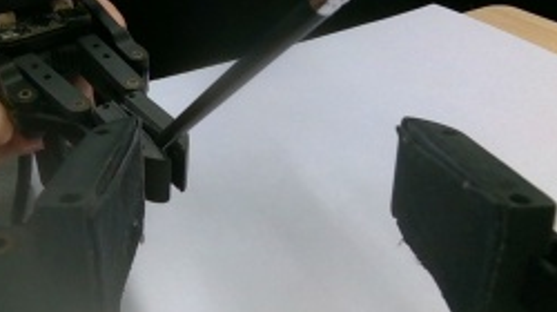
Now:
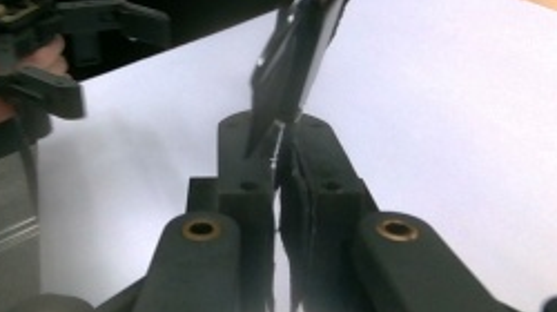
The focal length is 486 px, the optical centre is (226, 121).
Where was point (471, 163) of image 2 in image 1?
hidden
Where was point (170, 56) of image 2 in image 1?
[182, 79]
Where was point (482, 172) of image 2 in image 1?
hidden
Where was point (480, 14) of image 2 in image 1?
[524, 71]
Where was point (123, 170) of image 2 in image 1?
hidden
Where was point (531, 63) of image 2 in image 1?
out of view
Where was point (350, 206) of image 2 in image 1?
on the gripper
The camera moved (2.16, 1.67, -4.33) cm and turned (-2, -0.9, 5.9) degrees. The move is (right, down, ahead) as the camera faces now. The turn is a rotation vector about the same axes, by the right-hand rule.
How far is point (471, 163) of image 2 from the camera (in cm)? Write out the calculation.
In image 1: hidden, so can't triangulate
Estimated depth ≈ 32.5 cm
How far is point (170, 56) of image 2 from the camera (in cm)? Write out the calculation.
In image 1: (182, 79)
Lens distortion: small
With the camera's turn undone = (182, 79) rotated by (2, 0.9, -5.9) degrees = (185, 66)
Parallax in x = 185 - 170 = 15 px
Pixels from centre = 185 - 226 = -41 px
Depth = (focal length * move right - pixels from centre * move ahead) / parallax = (486 * 2.16 - (-41) * (-4.33)) / 15 = (1049.76 - 177.53) / 15 = 872.23 / 15 = 58.1 cm
